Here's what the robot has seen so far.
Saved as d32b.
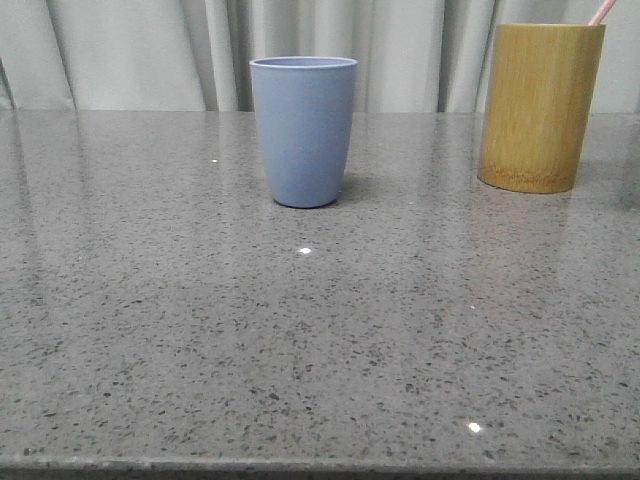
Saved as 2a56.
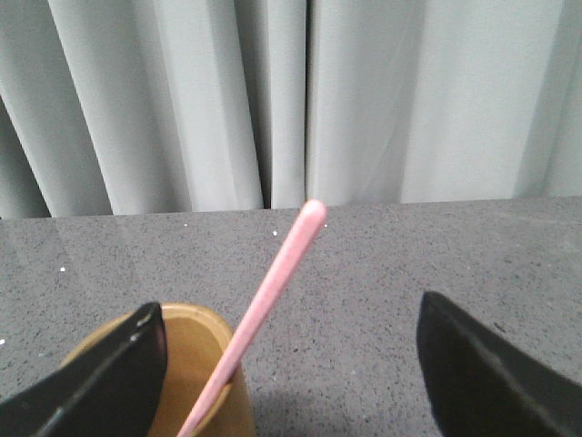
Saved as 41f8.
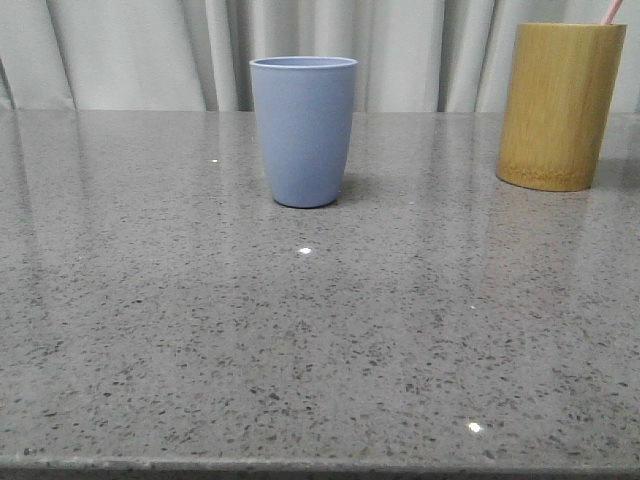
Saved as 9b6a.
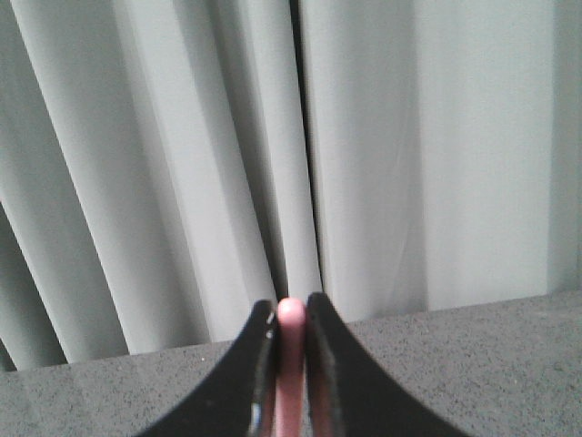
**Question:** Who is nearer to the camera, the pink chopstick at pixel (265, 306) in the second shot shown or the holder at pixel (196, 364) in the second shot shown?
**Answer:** The pink chopstick.

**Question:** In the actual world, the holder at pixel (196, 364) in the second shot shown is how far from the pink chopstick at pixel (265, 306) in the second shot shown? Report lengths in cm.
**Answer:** 10.0 centimeters.

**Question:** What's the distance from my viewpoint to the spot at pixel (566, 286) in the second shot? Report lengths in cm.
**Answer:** 39.5 centimeters.

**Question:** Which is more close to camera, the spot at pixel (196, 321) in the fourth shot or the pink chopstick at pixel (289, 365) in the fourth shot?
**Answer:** The pink chopstick at pixel (289, 365) in the fourth shot.

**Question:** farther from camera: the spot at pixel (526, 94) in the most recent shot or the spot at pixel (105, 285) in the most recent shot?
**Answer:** The spot at pixel (105, 285) in the most recent shot.

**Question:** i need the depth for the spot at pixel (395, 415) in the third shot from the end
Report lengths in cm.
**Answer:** 30.4 centimeters.

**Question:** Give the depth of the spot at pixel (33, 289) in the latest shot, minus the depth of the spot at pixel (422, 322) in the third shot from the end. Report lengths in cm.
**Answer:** 44.1 centimeters.

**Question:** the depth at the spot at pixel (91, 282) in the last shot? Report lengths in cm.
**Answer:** 54.2 centimeters.

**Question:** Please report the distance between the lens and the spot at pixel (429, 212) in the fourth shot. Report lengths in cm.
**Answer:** 50.3 centimeters.

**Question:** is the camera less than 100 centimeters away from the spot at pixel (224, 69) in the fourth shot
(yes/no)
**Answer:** Yes.

